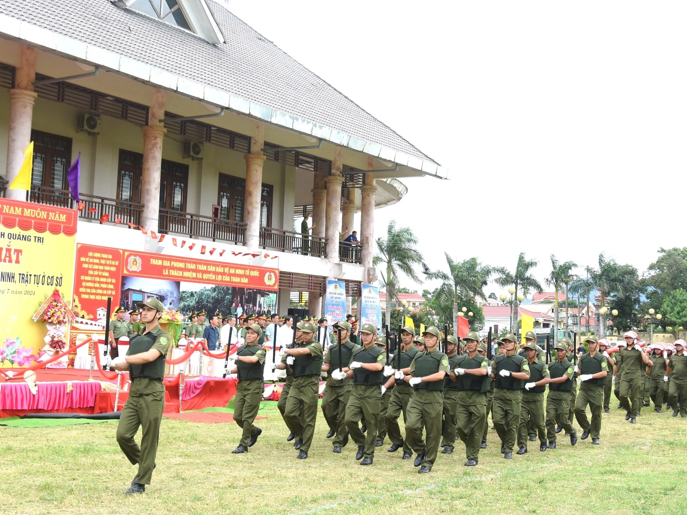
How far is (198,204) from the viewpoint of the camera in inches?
1068

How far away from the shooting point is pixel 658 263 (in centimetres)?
6924

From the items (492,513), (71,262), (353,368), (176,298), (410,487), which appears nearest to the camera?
(492,513)

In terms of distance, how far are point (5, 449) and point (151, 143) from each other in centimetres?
1343

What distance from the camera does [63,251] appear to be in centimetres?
1630

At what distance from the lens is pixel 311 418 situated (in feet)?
36.2

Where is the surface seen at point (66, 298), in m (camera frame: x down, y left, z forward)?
(0.87, 5.81, 16.26)

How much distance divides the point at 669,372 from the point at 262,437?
37.4 ft

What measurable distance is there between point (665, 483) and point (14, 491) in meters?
7.52

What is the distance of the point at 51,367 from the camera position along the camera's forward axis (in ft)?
52.8

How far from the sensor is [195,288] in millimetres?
21379

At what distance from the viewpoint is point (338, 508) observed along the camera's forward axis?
7.58m

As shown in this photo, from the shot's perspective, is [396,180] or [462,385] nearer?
[462,385]

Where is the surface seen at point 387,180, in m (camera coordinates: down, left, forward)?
(-3.35, -1.90, 32.79)

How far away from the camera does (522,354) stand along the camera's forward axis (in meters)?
13.2

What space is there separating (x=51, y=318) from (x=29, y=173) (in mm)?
4396

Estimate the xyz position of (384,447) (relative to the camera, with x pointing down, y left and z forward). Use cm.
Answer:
(308, -67, 1232)

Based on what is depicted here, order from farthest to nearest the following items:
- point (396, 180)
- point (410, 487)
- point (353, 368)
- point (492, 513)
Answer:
1. point (396, 180)
2. point (353, 368)
3. point (410, 487)
4. point (492, 513)

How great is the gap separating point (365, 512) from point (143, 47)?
17.4m

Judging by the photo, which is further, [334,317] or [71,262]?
[334,317]

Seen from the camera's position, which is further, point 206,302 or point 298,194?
point 298,194

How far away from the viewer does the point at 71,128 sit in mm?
23323

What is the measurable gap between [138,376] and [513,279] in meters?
48.1
